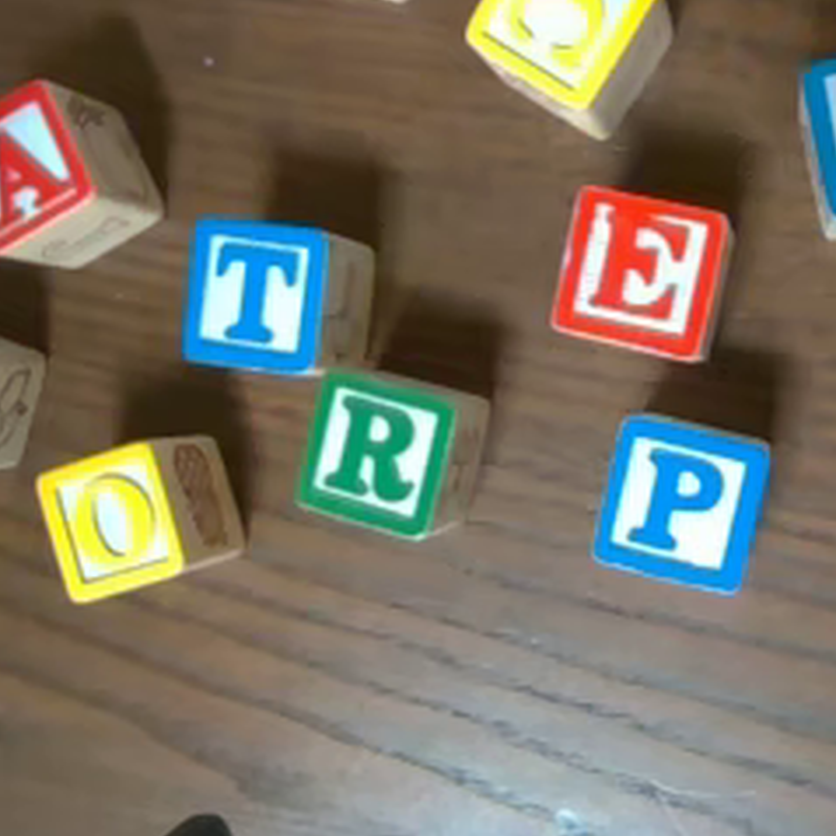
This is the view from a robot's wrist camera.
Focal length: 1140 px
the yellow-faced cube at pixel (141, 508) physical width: 1.5 in
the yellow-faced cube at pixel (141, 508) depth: 9.6 in
